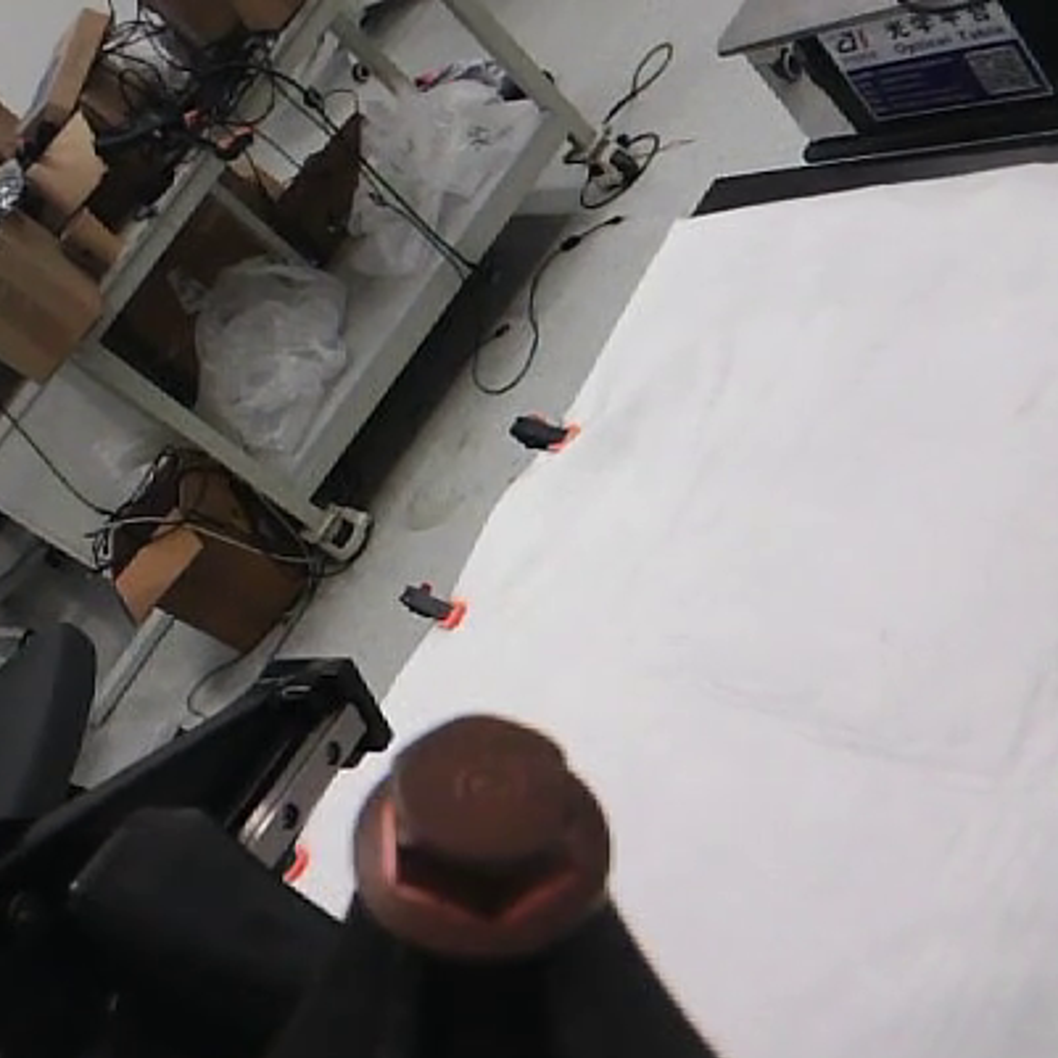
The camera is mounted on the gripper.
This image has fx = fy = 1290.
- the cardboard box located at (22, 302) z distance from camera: 87.9 in
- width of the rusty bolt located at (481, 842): 0.8 in
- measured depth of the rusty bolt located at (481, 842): 3.9 in
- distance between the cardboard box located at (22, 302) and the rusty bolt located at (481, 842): 91.4 in
